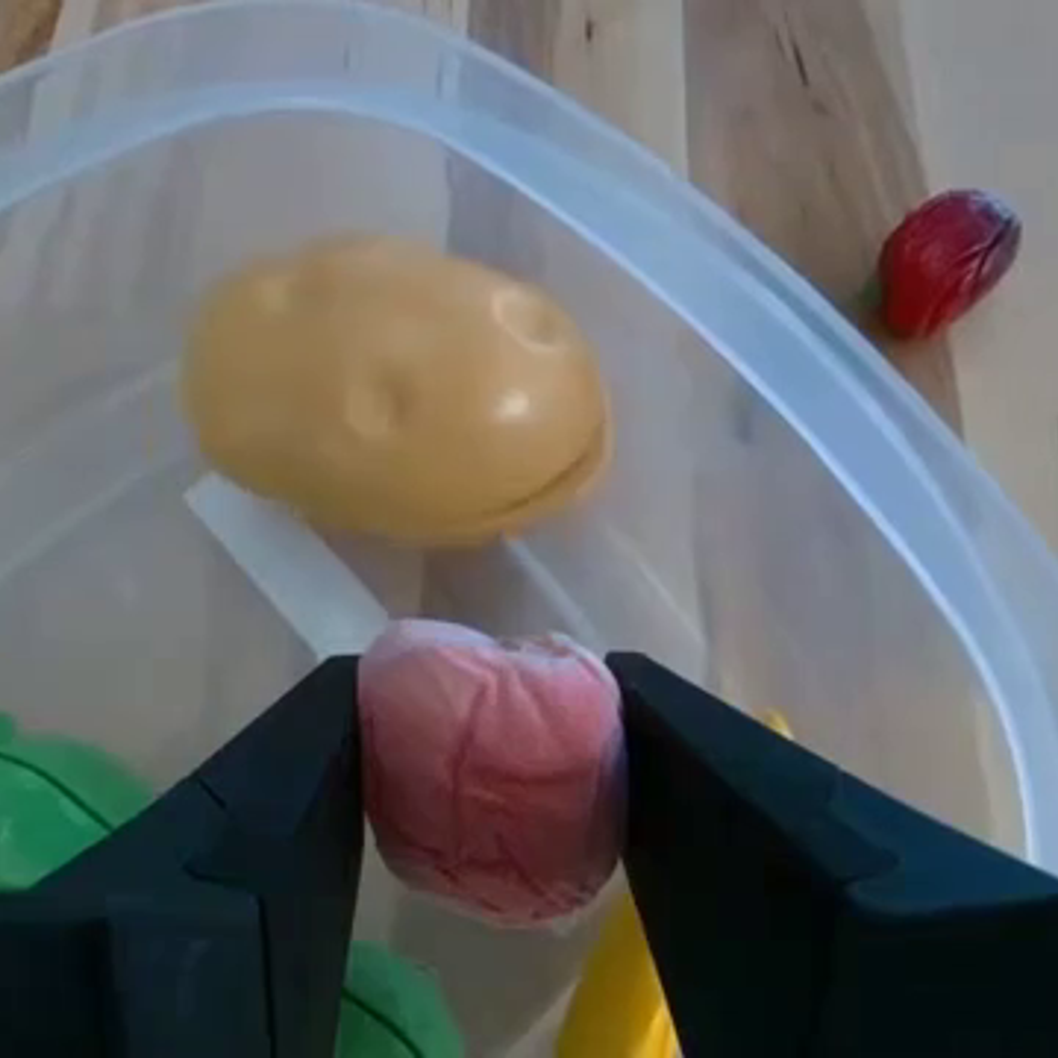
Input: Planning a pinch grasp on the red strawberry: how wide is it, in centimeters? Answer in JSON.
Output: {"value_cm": 1.7}
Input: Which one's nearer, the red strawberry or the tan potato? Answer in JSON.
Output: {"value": "tan potato"}
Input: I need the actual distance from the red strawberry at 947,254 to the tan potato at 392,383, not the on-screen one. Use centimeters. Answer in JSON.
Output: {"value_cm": 9.4}
